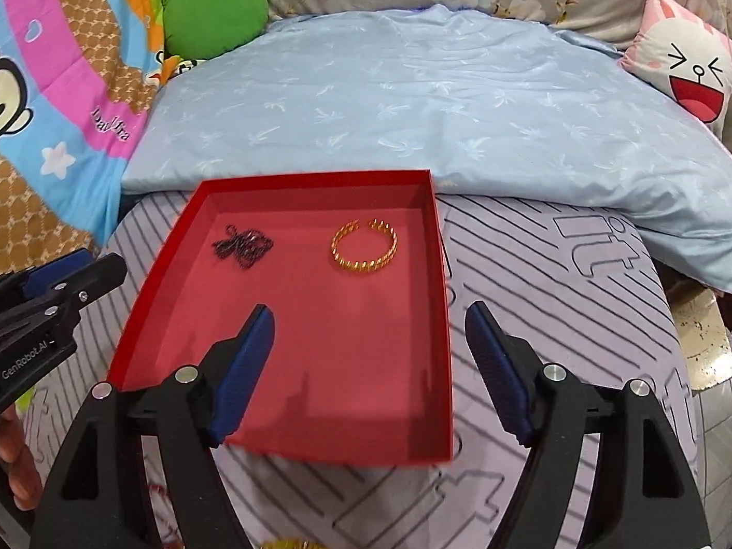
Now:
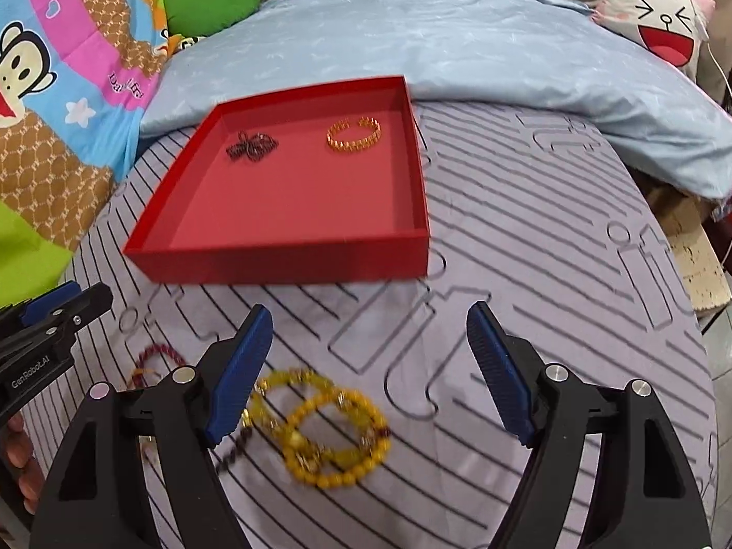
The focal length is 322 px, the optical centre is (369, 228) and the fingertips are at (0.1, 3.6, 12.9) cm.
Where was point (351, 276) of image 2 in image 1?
[360, 459]
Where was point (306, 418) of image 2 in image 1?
out of view
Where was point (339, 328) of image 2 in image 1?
[345, 508]
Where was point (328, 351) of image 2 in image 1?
[332, 527]
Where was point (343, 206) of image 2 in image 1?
[351, 358]
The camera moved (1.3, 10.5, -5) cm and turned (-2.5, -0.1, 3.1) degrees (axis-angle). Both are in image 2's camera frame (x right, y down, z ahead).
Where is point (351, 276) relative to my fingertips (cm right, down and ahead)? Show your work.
Match in image 1: (360, 459)
Lens distortion: too large to triangulate
Depth ≈ 21.5 cm
Right of the camera = (x − centre x) × depth / focal length = (351 − 369) × 21.5 / 322 = -1.2 cm
Down from the camera = (y − centre y) × depth / focal length = (276 − 228) × 21.5 / 322 = 3.2 cm
From the fingertips = (right, down, depth) − fingertips = (-1.2, 3.2, 21.5) − (0.1, 3.6, 12.9) = (-1.3, -0.4, 8.6) cm
If I closed now, would that point be between the fingertips? no
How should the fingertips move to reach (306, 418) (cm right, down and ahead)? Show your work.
Match in image 1: out of view, so can't triangulate
Depth ≈ 16.6 cm
Right of the camera ≈ -3.8 cm
Down from the camera ≈ 11.4 cm
From the fingertips = (right, down, depth) − fingertips = (-3.8, 11.4, 16.6) − (0.1, 3.6, 12.9) = (-3.9, 7.8, 3.7) cm
If I closed now, would that point be between the fingertips? no
